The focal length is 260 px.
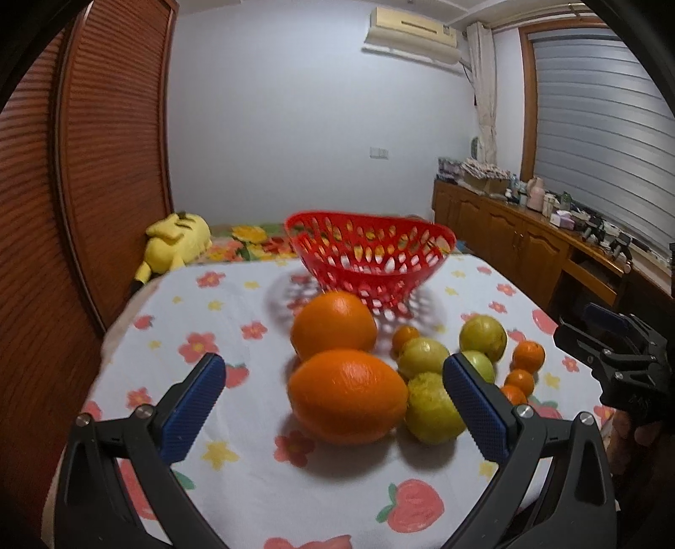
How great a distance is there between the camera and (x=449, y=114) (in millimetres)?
1954

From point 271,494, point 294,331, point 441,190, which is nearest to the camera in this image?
point 271,494

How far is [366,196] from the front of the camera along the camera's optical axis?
7.495 ft

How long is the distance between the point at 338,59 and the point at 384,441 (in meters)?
2.433

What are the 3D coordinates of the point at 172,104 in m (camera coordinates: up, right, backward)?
(1.492, -1.377, -1.486)

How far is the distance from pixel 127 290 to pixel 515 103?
2824 millimetres

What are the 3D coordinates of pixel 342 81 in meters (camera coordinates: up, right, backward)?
(1.671, 0.063, -1.703)

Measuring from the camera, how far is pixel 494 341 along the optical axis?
0.235m

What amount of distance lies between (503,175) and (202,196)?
2500 mm

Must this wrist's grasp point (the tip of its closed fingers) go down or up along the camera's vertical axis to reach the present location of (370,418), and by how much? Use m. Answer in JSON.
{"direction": "down", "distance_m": 0.058}

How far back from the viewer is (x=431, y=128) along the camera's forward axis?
6.636 ft

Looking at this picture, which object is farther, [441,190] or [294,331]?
[441,190]

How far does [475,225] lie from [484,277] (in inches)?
62.77

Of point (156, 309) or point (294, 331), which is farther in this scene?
point (156, 309)

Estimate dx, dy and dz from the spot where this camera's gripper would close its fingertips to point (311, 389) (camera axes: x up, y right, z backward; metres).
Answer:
(-0.041, -0.017, -0.039)

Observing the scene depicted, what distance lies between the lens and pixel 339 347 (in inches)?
8.99

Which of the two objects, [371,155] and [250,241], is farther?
[371,155]

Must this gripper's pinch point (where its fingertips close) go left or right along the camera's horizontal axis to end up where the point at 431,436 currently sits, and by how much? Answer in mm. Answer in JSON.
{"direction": "right", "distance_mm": 75}

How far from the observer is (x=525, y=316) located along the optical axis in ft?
1.162

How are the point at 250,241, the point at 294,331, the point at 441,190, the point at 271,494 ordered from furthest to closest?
the point at 441,190 → the point at 250,241 → the point at 294,331 → the point at 271,494

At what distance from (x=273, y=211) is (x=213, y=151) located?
77.9 cm

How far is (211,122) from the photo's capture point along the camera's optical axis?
1.672 meters

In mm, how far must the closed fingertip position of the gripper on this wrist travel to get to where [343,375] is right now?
50

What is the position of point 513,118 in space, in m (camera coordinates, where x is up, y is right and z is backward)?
(1.372, 1.510, -1.474)

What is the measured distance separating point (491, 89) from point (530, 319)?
232.0 centimetres

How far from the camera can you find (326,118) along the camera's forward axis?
186.4 cm

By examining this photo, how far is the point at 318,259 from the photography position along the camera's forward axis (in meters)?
0.289
